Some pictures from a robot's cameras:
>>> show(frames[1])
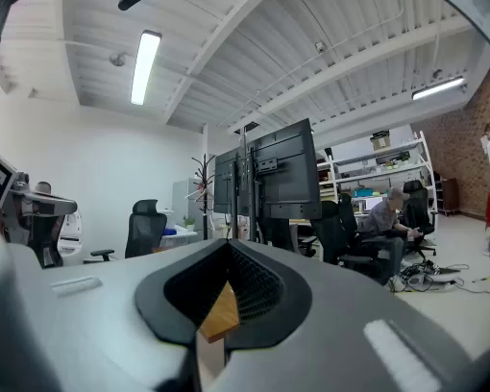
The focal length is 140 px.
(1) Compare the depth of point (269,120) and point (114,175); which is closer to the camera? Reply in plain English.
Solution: Point (114,175) is nearer the lens.
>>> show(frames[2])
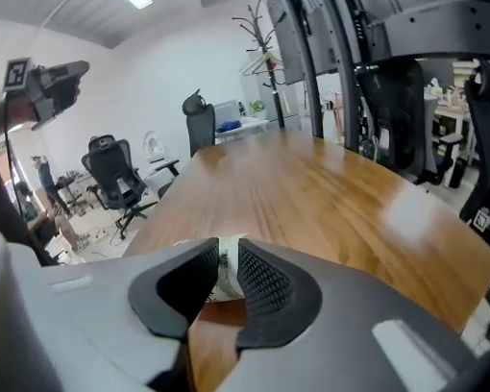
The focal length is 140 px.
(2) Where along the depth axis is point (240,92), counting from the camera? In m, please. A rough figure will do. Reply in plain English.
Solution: Roughly 1.8 metres from the viewpoint.
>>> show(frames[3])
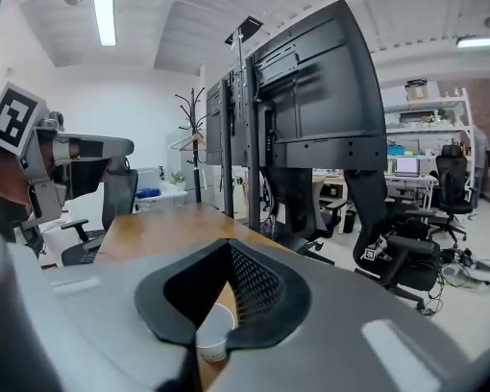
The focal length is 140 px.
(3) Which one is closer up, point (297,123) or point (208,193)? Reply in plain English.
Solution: Point (297,123), it seems.
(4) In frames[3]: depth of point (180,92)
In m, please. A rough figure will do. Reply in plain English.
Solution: Estimated at 1.9 metres.
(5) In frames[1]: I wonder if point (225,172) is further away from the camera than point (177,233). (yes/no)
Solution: no
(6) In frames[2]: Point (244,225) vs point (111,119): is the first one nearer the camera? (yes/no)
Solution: yes
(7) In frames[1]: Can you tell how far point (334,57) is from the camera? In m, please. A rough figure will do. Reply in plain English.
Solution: It's 1.2 metres away.
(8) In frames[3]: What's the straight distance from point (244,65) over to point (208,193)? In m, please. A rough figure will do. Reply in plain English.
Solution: ~1.8 metres
